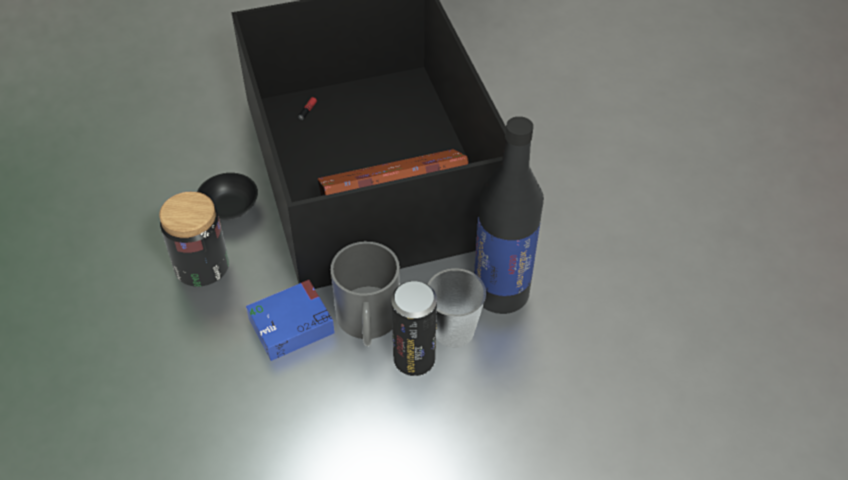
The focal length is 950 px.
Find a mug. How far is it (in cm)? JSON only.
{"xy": [364, 276], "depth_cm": 124.9}
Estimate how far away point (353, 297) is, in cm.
115.2
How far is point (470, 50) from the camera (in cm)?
159.4
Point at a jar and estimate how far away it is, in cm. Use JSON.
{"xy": [194, 239], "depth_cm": 119.5}
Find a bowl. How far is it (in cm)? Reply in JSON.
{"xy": [230, 194], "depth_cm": 137.4}
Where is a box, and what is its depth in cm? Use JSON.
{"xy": [290, 320], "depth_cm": 119.8}
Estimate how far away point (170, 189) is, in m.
1.385
